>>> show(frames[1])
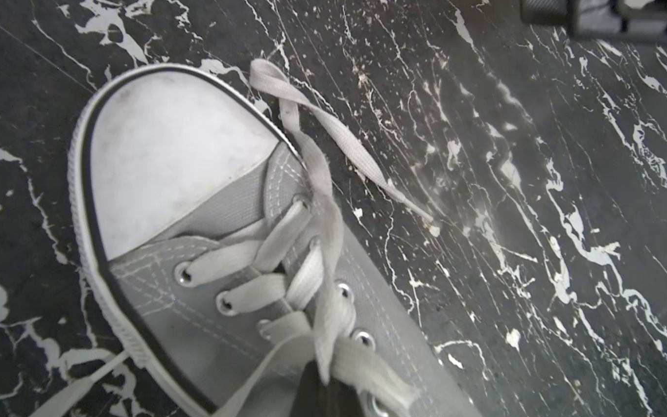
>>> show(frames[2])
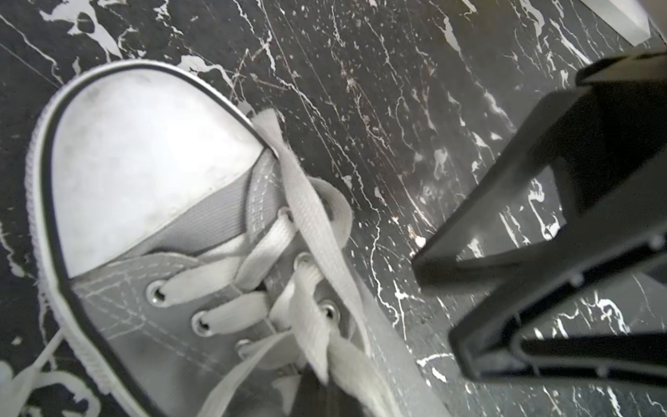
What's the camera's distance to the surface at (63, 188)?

9.4 centimetres

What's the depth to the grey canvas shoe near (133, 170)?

10.0 centimetres

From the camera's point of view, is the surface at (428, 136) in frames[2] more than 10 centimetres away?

yes

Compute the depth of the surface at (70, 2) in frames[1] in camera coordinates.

14.6 centimetres

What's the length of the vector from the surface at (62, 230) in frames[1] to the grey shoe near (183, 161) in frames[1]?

6.2 centimetres

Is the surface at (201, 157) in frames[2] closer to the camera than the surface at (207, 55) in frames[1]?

yes

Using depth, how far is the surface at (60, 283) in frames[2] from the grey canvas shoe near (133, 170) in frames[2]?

3.5 centimetres

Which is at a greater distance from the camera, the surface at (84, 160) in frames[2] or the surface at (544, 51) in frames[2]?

the surface at (544, 51) in frames[2]

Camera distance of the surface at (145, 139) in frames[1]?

10.6 centimetres

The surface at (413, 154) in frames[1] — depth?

19.9 centimetres

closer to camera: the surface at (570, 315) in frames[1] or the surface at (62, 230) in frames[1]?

the surface at (62, 230) in frames[1]

